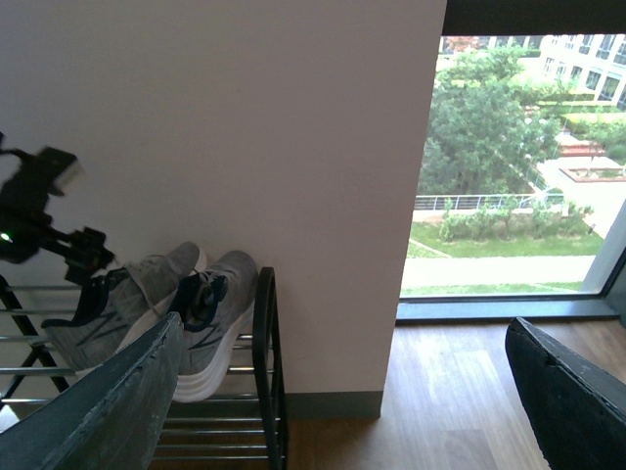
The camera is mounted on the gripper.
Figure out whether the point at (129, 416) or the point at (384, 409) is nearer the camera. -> the point at (129, 416)
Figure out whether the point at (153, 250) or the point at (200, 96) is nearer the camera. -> the point at (200, 96)
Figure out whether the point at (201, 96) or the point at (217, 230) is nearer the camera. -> the point at (201, 96)
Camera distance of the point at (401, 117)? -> 52.2 centimetres
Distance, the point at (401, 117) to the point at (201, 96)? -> 26.5 centimetres
